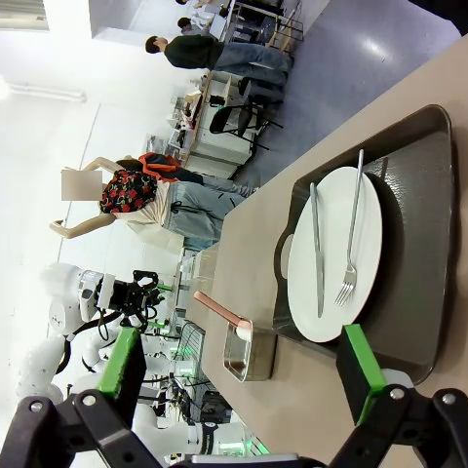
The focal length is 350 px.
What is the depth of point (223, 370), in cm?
96.9
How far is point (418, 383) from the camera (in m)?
0.29
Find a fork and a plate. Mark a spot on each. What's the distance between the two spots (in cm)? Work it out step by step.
Fork: at (348, 285), depth ≈ 45.2 cm
Plate: at (335, 190), depth ≈ 52.4 cm
Offset in the image plane ≈ 13.5 cm
Depth offset = 52.4 - 45.2 = 7.2 cm
Total distance = √(offset in the image plane² + depth offset²) = √(13.5² + 7.2²) = 15.3 cm
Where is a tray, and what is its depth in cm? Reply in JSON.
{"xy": [410, 170], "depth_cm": 38.6}
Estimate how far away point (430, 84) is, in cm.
37.1
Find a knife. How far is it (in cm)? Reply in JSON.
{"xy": [313, 190], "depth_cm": 57.6}
